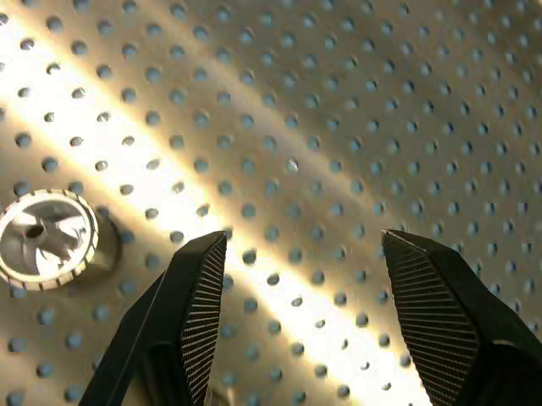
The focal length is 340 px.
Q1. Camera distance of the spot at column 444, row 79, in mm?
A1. 230 millimetres

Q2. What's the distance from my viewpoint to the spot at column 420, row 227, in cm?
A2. 20.9 centimetres

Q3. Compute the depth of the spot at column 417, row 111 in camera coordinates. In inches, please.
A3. 8.7 inches

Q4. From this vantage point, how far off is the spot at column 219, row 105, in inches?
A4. 7.5 inches

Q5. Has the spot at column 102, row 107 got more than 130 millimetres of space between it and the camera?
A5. yes

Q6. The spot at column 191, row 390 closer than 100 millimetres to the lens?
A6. yes

